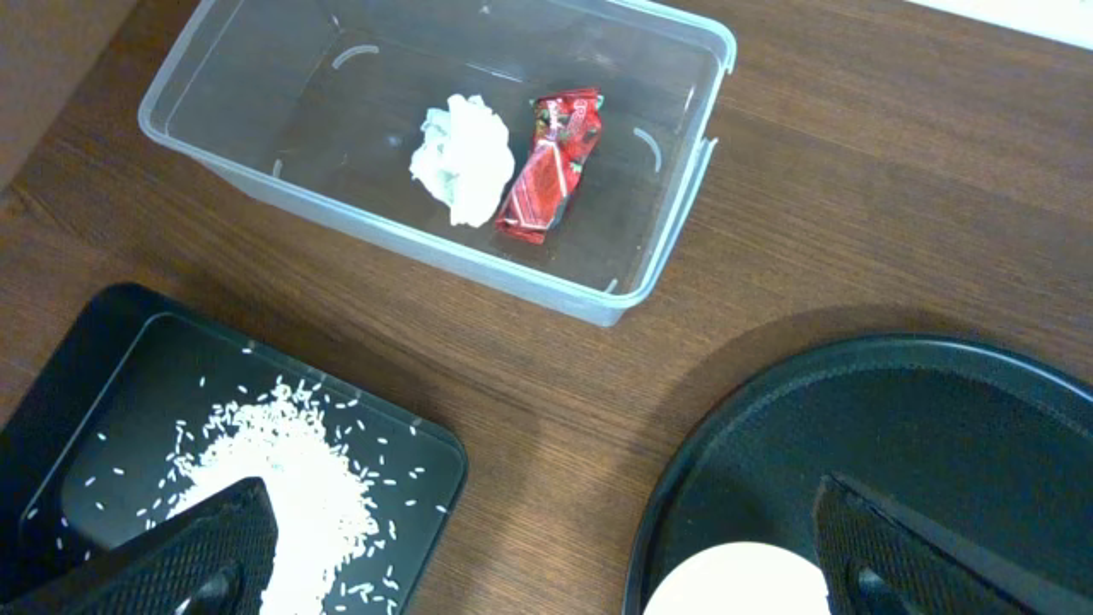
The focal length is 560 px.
I'd like to know the distance between the tissue seen at (461, 163) and the shallow black tray seen at (940, 417). In centimeters, please. A rough figure will do. -> 35
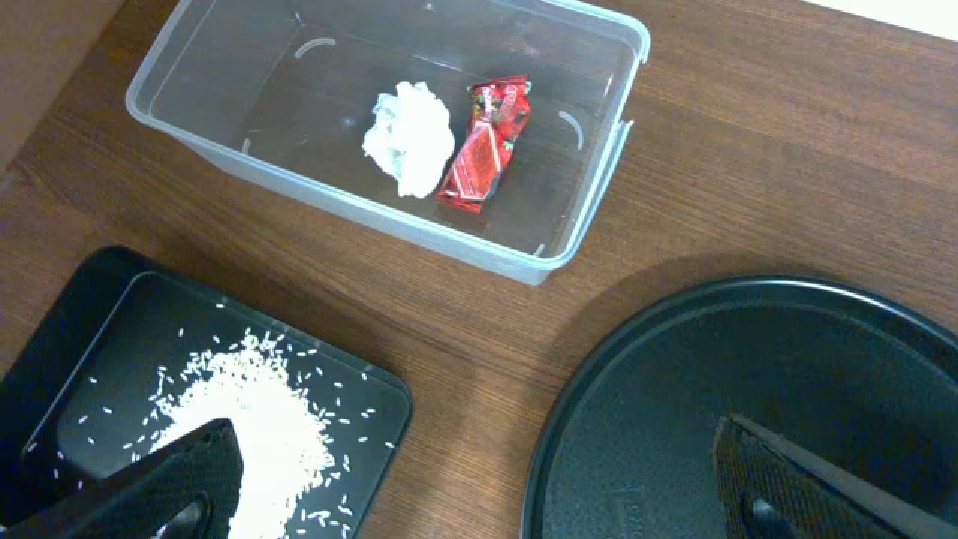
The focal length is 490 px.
I'd like to know the distance between the shallow black tray seen at (108, 334) and the tissue seen at (410, 141). In centimeters, please. A rough figure will do. -> 28
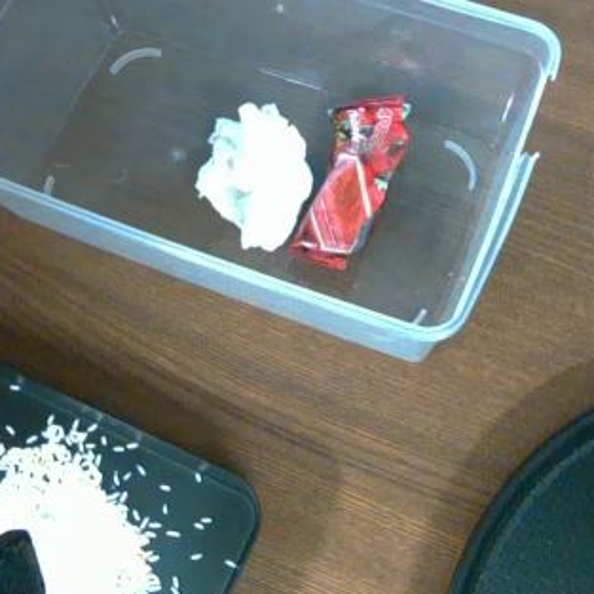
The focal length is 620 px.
I'd like to know the distance between the red wrapper seen at (371, 122) and the tissue seen at (257, 179). In centimeters, please. A rough figure will do. -> 8
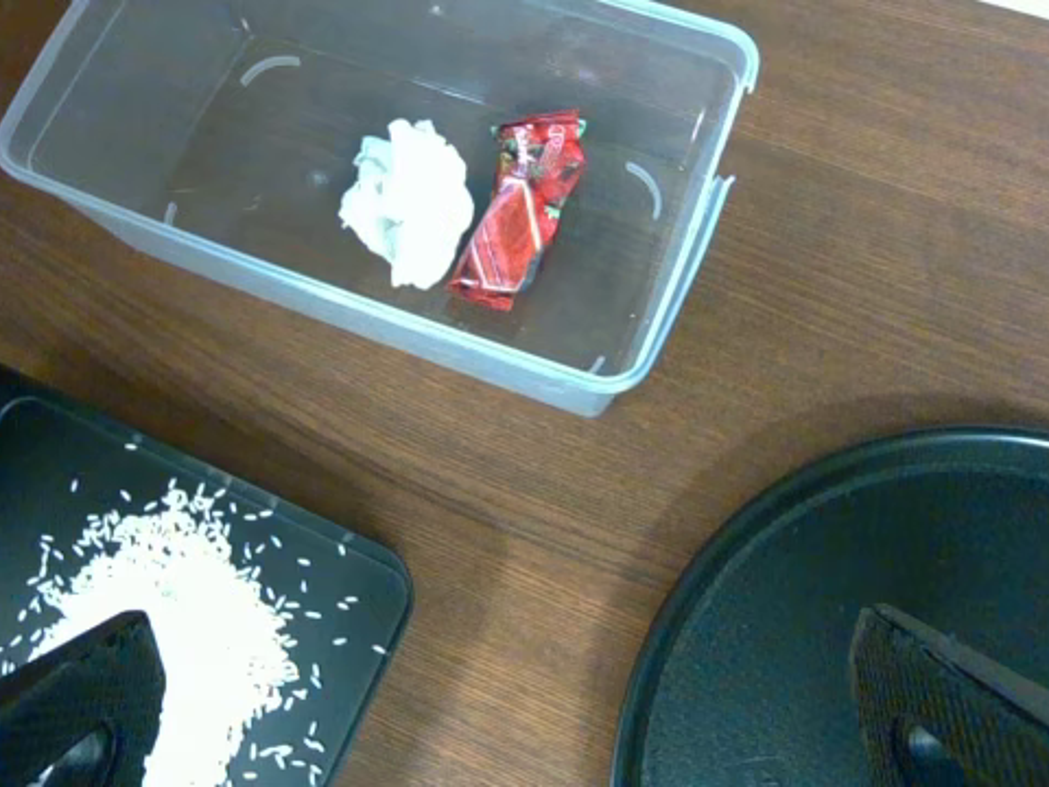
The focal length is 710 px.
I'd like to know the distance between the red wrapper seen at (540, 141) and the tissue seen at (405, 206). In centimeters, please. A rough figure will do. -> 9
